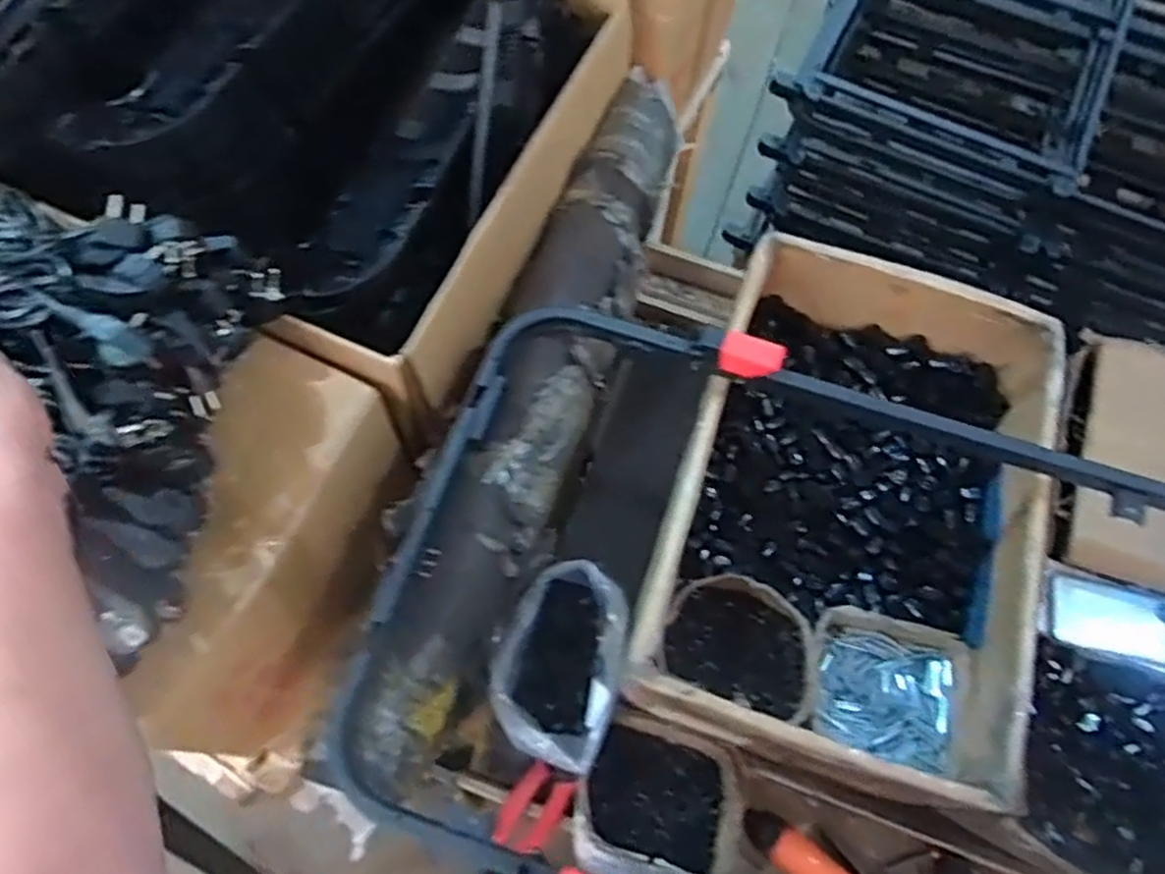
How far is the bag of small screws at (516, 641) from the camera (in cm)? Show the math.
Endpoints: (593, 562), (524, 754)
Actual span ≈ 21.0 cm
Span in pixels = √((593 - 524)² + (754 - 562)²) = 204 px
Focal length ≈ 770 px
Distance = focal length · actual span / span in pixels = 770 · 21.0 / 204 = 79.3 cm
